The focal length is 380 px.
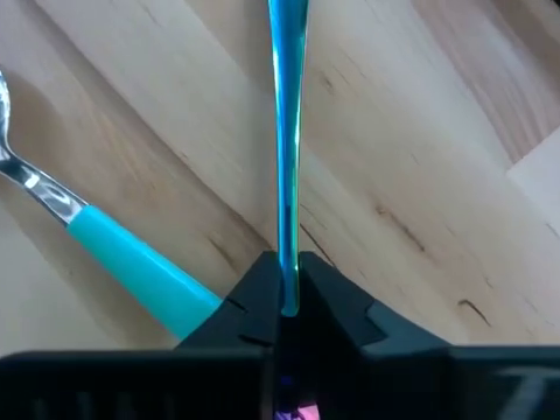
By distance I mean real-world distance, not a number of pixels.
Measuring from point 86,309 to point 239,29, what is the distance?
0.107 meters

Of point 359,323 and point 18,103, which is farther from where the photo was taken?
point 18,103

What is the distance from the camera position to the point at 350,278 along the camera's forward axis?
0.126 meters

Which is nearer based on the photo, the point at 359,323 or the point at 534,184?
the point at 359,323

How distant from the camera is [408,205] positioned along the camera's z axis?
12.9 centimetres

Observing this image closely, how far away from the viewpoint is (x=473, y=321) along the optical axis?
127mm

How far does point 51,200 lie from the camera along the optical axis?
0.116 m

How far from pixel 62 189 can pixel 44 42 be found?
5.3cm

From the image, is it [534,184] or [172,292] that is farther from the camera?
[534,184]

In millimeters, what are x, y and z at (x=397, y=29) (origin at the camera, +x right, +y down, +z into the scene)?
(41, -63, 134)

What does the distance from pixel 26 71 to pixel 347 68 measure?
11.0 cm

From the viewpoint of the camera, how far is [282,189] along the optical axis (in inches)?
4.92

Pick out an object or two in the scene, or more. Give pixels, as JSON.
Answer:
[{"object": "iridescent spoon", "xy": [286, 139]}]

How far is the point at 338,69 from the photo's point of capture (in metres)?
0.131

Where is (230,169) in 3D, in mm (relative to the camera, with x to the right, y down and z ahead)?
(-17, -13, 126)

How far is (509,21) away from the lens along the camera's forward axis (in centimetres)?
13.7

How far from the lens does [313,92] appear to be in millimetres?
130

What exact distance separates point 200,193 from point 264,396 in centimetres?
9.6
